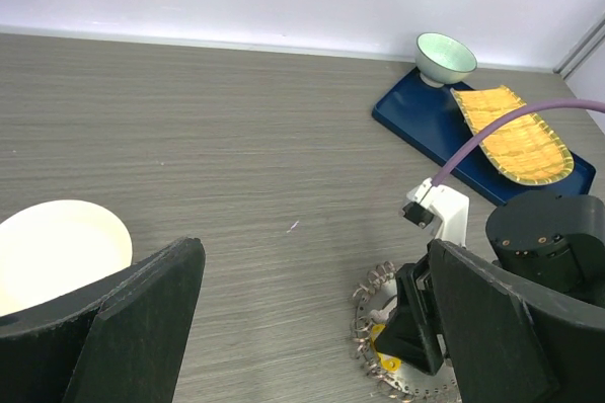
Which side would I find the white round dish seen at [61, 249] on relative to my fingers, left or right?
For the white round dish seen at [61, 249], it's left.
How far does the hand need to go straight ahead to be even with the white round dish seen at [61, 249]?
Around 11.0 cm forward.
